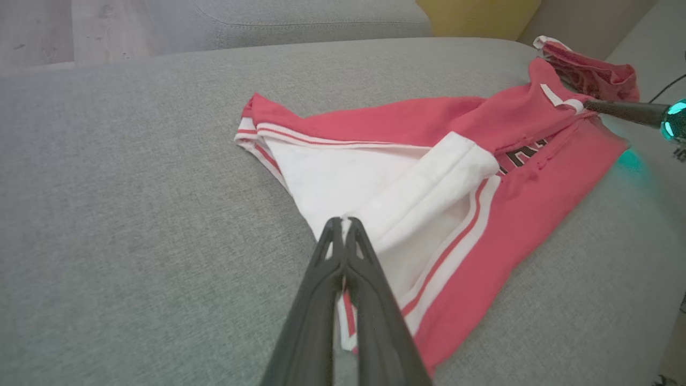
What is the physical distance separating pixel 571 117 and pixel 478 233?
0.235 metres

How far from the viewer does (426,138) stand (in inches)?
7.79

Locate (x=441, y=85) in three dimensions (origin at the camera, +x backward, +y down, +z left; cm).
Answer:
(-29.2, -13.4, -11.1)

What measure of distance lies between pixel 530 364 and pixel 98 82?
1.234 feet

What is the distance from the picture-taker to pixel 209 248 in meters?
0.141

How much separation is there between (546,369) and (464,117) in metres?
0.188

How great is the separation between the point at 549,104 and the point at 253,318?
0.366 m

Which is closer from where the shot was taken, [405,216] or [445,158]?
[405,216]

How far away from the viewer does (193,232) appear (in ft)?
0.472

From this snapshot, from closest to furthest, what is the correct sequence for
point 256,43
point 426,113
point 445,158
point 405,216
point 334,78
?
1. point 405,216
2. point 445,158
3. point 426,113
4. point 334,78
5. point 256,43

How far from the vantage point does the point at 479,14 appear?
618 millimetres

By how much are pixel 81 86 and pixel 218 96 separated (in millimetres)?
112

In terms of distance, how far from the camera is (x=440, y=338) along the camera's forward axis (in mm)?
129

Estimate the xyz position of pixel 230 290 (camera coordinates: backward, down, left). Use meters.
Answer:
(-0.131, 0.044, 0.057)

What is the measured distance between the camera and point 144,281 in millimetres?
126

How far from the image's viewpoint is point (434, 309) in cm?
13.5

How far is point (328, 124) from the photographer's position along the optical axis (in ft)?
0.623

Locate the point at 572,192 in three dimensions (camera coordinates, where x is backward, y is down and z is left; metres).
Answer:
(-0.222, -0.010, -0.200)

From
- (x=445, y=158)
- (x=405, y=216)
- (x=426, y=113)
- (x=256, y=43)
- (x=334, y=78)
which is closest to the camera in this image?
(x=405, y=216)

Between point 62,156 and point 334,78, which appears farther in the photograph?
point 334,78

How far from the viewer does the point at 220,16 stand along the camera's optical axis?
0.403m

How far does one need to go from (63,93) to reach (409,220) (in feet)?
0.923

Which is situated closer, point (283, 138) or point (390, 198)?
point (390, 198)
